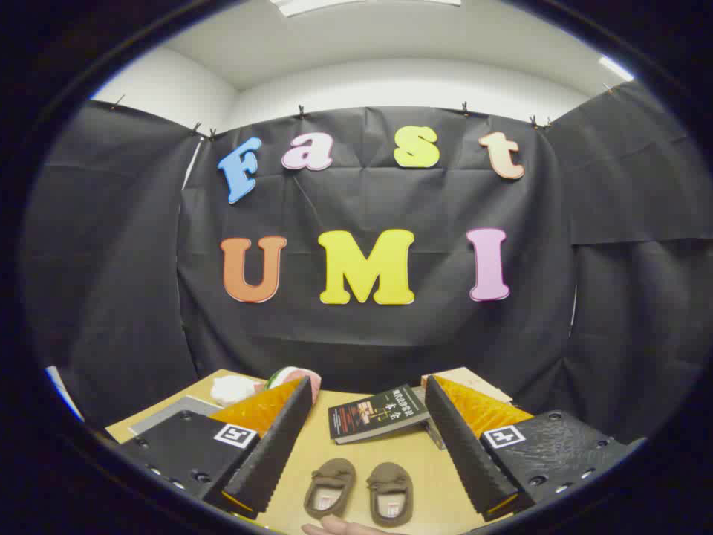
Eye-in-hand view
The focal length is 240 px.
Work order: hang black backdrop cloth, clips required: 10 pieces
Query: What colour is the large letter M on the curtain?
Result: The letter M is yellow.
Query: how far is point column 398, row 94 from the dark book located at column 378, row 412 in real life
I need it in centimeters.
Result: 160.1
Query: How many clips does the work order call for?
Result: The work order calls for 10 pieces.
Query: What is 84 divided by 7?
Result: It is 12
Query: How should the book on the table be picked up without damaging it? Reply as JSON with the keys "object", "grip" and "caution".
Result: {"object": "book", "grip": "hold it closed across the spine and covers", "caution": "do not lift it by a single cover or page"}
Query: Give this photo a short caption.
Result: Gripper jaws over a table with a book and small shoes
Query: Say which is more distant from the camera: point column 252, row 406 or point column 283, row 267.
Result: point column 283, row 267
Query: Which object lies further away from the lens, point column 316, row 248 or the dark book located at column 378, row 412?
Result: point column 316, row 248
